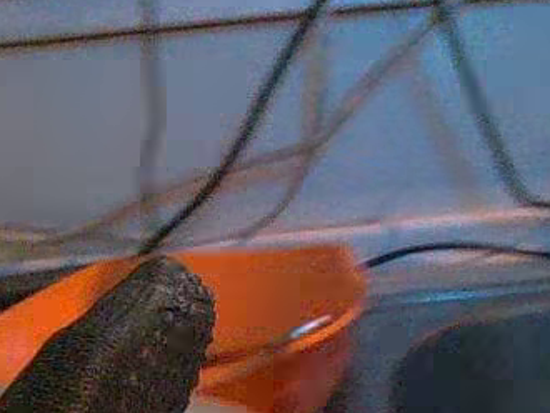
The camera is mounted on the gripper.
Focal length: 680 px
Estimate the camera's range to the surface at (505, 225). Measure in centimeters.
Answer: roughly 49.3 cm
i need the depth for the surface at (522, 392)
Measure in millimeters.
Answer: roughly 430 mm
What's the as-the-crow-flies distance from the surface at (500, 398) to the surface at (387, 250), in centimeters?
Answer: roughly 13.9 cm
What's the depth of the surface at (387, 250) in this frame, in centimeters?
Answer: roughly 51.0 cm
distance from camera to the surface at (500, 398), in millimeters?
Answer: roughly 428 mm
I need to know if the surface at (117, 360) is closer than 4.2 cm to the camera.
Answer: nope
